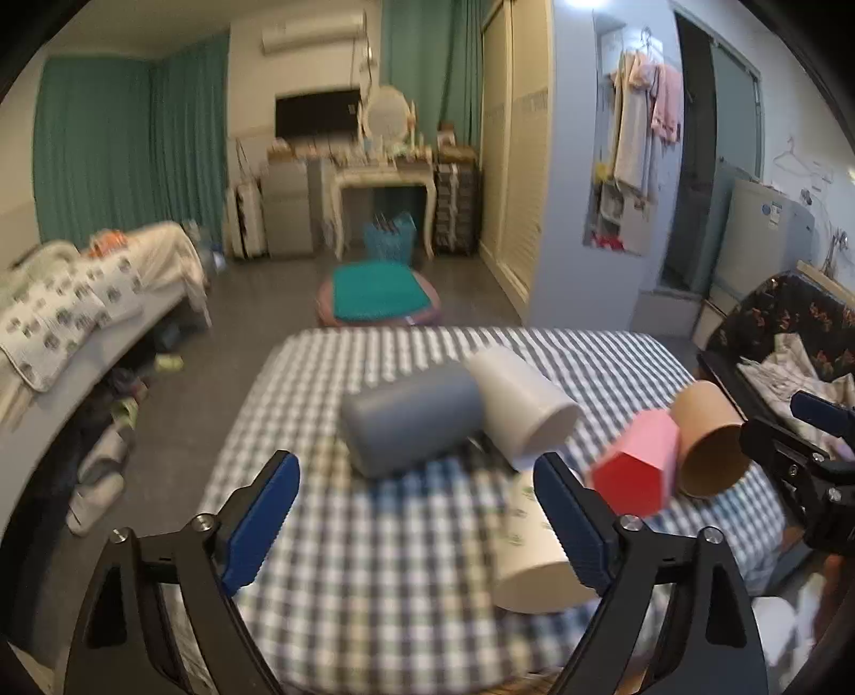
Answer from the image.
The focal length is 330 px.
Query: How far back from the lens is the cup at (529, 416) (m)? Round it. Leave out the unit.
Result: 0.23
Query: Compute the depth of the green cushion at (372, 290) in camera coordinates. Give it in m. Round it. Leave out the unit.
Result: 0.67
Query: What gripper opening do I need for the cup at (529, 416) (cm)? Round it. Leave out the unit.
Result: 6
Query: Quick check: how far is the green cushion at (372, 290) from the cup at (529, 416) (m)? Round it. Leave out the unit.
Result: 0.52
